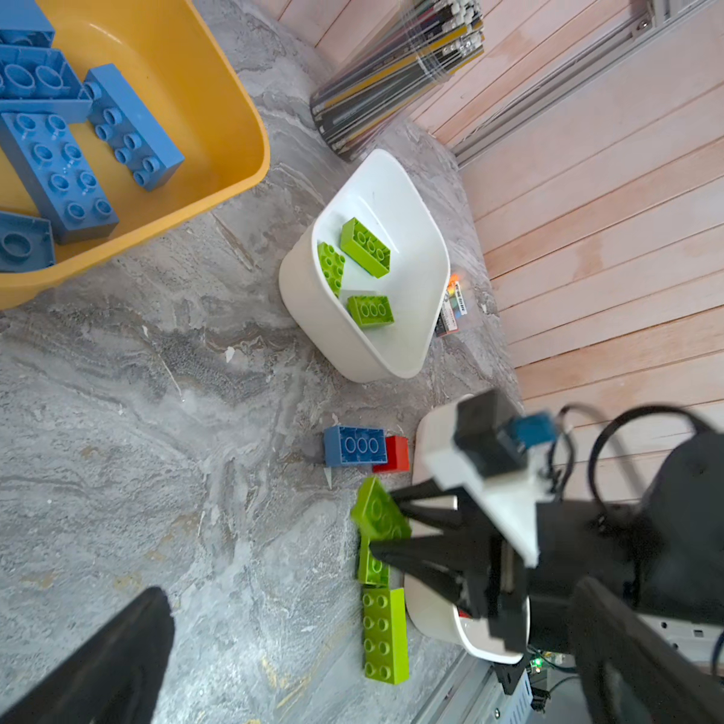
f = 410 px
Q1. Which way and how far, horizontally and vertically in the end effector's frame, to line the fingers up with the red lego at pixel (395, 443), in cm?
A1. right: 3 cm; down: 15 cm

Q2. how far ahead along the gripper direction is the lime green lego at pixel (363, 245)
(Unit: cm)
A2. 41 cm

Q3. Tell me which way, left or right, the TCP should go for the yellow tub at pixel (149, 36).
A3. left

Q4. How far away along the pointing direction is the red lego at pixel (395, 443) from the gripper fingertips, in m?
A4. 0.27 m

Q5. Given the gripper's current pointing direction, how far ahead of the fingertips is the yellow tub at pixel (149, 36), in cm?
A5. 31 cm

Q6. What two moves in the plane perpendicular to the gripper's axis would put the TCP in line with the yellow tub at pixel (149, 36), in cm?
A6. left: 16 cm; up: 16 cm

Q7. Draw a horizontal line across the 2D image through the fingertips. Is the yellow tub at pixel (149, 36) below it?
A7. no

